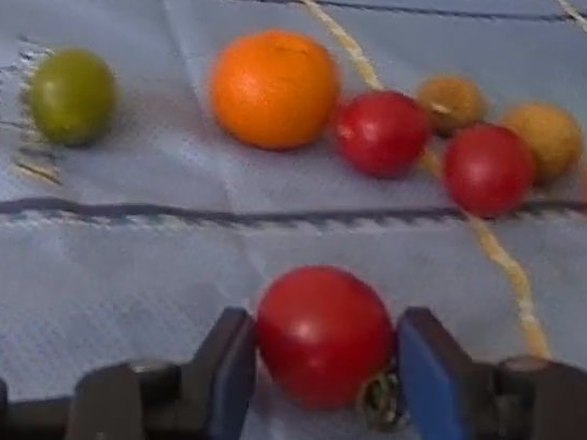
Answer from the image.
| viewer distance to the red tomato-like fruit at (327,336) | 147 millimetres. |
| the red tomato-like fruit at (327,336) span across | 27 millimetres. |
| estimated width of the small orange at (273,81) | 40 millimetres. |
| the red tomato at (380,129) / the green fruit at (72,87) distance | 93 millimetres. |
| d(the red tomato-like fruit at (327,336), the small orange at (273,81)) | 108 millimetres. |
